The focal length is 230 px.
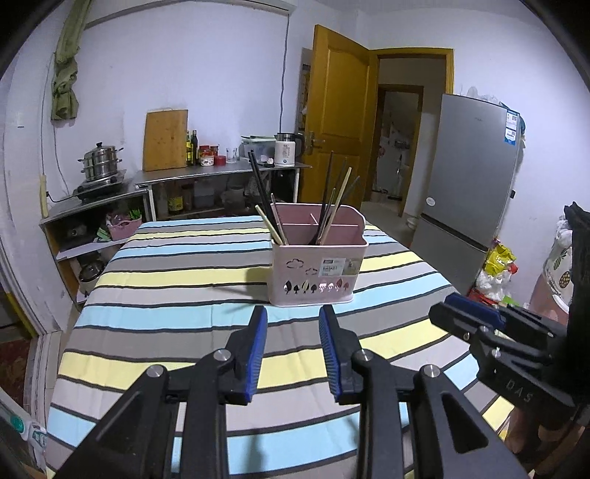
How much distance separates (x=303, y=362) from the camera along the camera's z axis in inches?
10.49

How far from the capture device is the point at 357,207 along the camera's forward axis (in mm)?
2317

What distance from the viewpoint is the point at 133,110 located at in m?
1.042

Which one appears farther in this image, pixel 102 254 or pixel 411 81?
pixel 411 81

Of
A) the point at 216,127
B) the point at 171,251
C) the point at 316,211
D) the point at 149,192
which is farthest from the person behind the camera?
the point at 216,127

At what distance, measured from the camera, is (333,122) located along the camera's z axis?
5.282 ft

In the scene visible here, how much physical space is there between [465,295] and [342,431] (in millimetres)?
1293

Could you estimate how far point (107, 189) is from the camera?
2.946 ft

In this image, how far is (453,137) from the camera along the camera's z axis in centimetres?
87.7

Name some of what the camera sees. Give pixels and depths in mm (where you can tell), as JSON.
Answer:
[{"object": "kettle", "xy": [286, 149], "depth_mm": 1408}, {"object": "cutting board", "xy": [165, 140], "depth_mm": 1255}, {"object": "open wooden door", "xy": [337, 122], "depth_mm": 1632}, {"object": "fridge", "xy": [468, 177], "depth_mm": 879}, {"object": "striped tablecloth", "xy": [177, 295], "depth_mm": 344}, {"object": "steamer pot", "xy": [100, 162]}]

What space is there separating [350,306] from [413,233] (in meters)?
2.611

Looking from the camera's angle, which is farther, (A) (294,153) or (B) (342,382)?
(A) (294,153)

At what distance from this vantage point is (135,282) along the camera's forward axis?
1.162 feet

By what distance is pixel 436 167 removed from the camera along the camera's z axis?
102.9 cm

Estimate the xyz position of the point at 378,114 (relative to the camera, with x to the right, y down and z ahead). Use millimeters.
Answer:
(1342, -2162, 2852)

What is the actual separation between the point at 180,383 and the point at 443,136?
55.55 inches

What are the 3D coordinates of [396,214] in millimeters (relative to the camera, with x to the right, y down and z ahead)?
(1575, -588, 3120)

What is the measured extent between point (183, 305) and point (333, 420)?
27.4 centimetres
